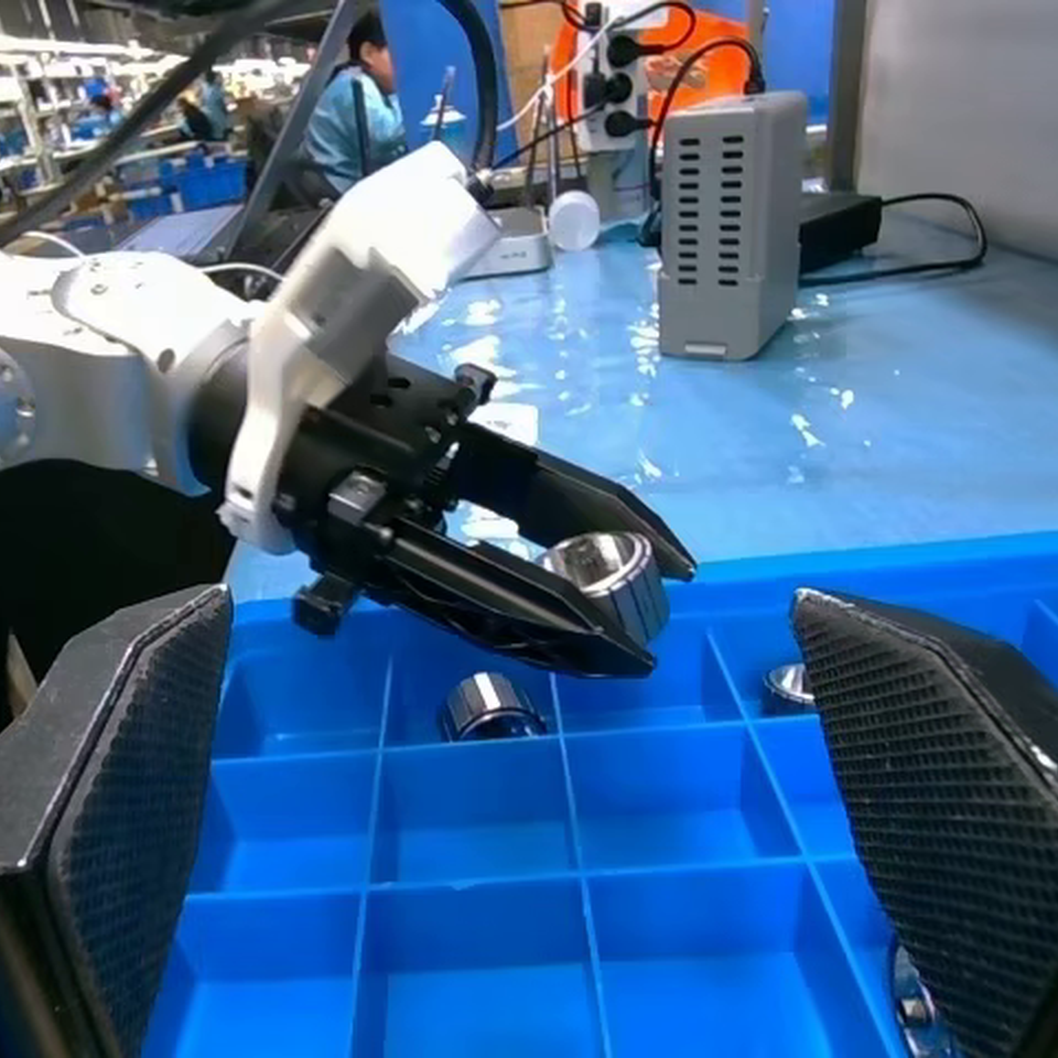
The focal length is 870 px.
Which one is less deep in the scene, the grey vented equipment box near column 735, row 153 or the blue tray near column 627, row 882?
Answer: The blue tray
